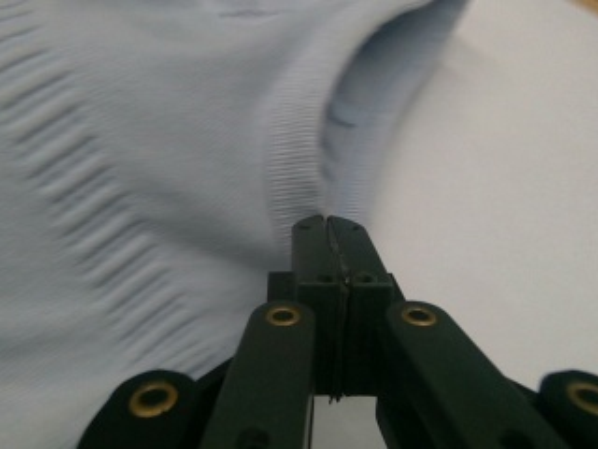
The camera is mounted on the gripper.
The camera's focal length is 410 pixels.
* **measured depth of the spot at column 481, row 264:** 14.6 cm
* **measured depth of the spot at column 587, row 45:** 25.7 cm
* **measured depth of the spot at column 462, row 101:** 19.9 cm
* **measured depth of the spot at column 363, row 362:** 7.9 cm
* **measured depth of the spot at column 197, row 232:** 11.5 cm
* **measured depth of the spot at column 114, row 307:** 9.5 cm
